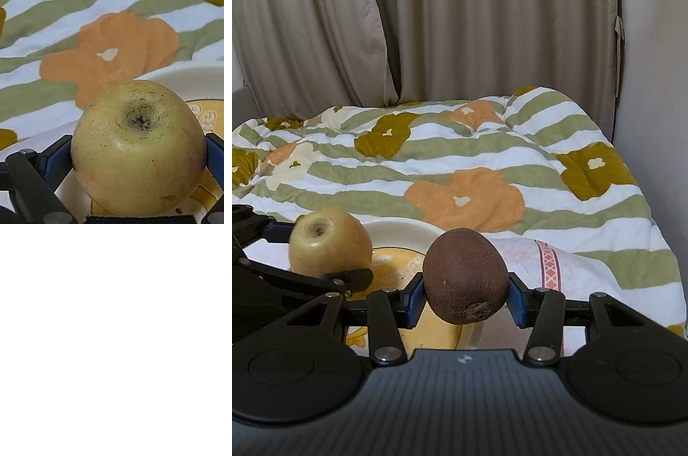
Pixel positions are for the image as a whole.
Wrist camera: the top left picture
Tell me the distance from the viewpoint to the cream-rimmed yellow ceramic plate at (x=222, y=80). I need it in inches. About 8.4 in.
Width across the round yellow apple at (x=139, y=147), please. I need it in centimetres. 6.2 cm, roughly.
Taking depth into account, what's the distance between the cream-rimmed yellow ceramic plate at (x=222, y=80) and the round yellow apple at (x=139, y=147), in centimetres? approx 12.5 cm
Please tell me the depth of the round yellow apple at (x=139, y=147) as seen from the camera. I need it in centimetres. It's 11.1 cm away.
